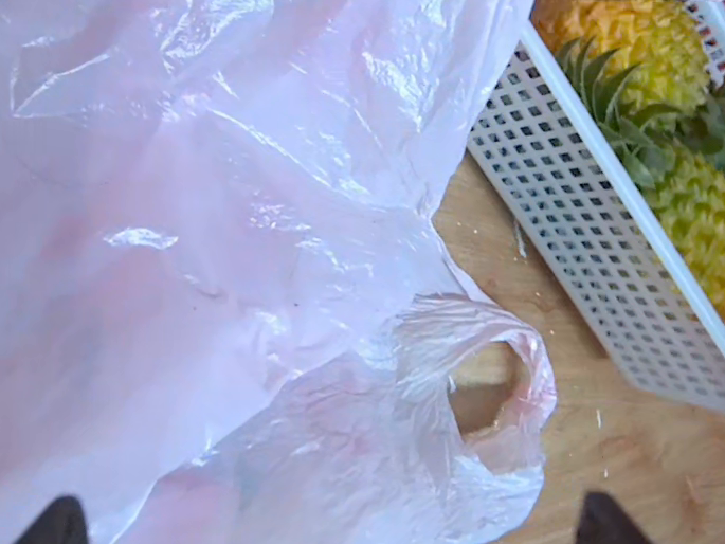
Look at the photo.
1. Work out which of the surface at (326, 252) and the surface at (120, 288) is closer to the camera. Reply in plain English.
The surface at (120, 288) sits closer.
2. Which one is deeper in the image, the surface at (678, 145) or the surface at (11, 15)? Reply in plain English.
The surface at (678, 145) lies farther out.
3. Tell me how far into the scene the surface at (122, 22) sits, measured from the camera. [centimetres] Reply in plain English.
I'd say 24.7 cm.
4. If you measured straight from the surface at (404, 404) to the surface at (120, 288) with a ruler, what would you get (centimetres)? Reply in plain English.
Looks like 16.3 cm.
